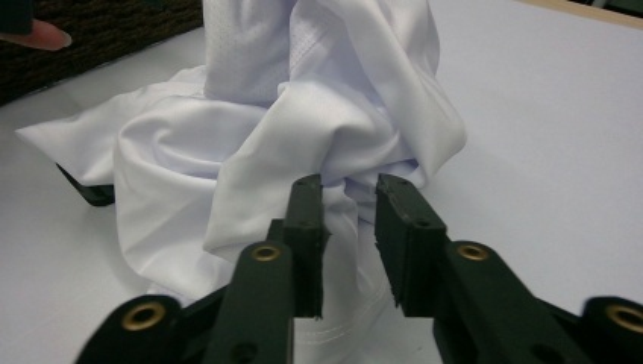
[request] The point at <584, 169> — depth?
[reply] Approximately 18.9 cm.
[request] What depth would a depth sensor at the camera report for the point at <297, 128>?
[reply] Approximately 9.7 cm.
[request] Taking depth into account, what's the distance between the point at <94, 213> and the point at <210, 276>?
[reply] Approximately 10.1 cm.
[request] Quick one: depth of the point at <188, 214>?
[reply] Approximately 11.9 cm.
